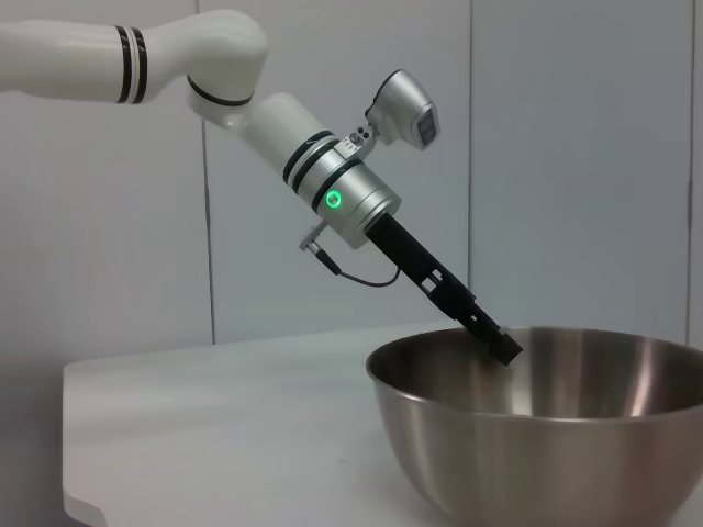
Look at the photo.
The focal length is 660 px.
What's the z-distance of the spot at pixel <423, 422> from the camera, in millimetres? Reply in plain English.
That's 418 millimeters.

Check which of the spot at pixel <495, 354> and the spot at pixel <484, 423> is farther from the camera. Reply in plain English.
That's the spot at pixel <495, 354>.

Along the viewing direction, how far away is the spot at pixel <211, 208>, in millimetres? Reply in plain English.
About 856 millimeters.

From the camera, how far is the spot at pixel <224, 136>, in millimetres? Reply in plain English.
Approximately 849 millimeters.

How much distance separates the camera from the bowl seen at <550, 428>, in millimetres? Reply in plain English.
About 377 millimeters.

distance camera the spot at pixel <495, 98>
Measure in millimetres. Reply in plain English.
903 millimeters, roughly.

